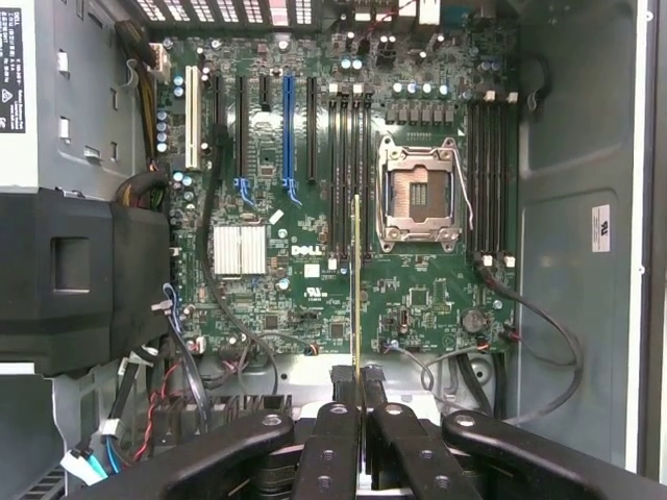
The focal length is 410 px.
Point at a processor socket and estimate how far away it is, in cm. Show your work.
Pixel: (415, 184)
Edges: (418, 147), (418, 242)
Apparent size = 242 − 147 = 95 px
Physical size ≈ 8.4 cm
Distance = focal length × physical size / apparent size = 410 × 8.4 / 95 = 36.3 cm
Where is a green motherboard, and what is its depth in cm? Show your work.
Pixel: (325, 109)
Edges: (338, 32), (338, 352)
Apparent size = 352 − 32 = 320 px
Physical size ≈ 28.6 cm
Distance = focal length × physical size / apparent size = 410 × 28.6 / 320 = 36.6 cm
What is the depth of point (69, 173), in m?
0.242
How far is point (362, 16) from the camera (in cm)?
34.7
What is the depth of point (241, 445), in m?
0.090
